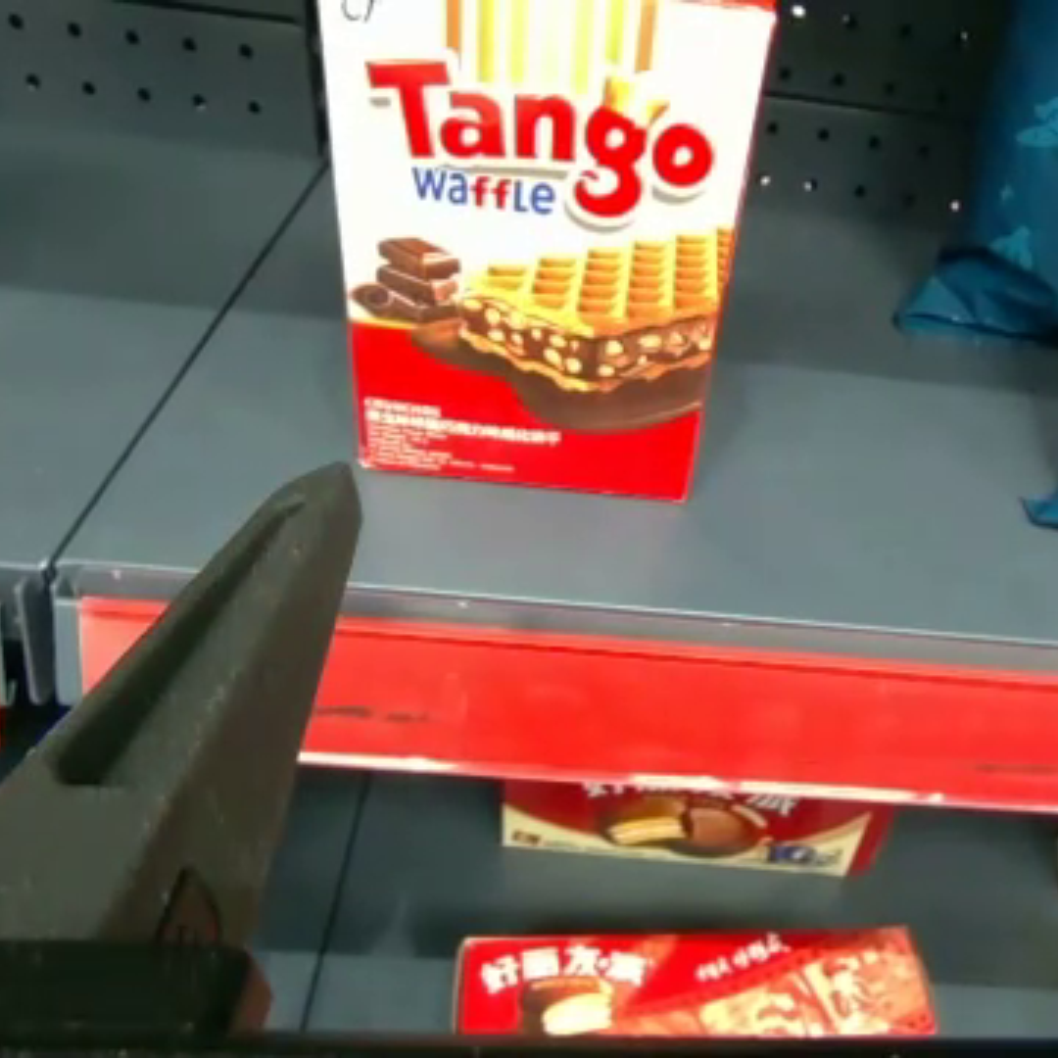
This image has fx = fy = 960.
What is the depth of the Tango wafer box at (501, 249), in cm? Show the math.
Actual size ≈ 9.6 cm
Endpoints: (342, 249), (733, 249)
Apparent size = 733 - 342 = 391 px
Depth = focal length * actual size / apparent size = 960 * 9.6 / 391 = 23.6 cm
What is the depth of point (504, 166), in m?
0.22
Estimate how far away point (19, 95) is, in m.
0.43
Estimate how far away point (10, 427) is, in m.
0.28
